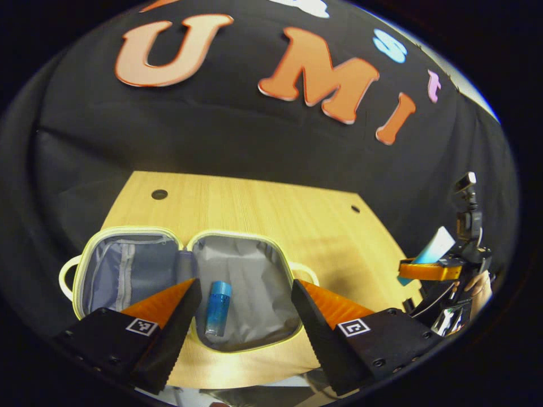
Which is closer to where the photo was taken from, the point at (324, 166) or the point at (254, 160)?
The point at (254, 160)
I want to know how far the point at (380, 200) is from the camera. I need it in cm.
104.3 centimeters
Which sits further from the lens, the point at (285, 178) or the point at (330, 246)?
The point at (285, 178)
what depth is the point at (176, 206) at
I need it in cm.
51.3 centimeters
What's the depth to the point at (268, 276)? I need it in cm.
40.2 centimeters
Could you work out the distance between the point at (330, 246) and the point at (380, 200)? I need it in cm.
71.6 centimeters
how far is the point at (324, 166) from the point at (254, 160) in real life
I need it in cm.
31.4 centimeters
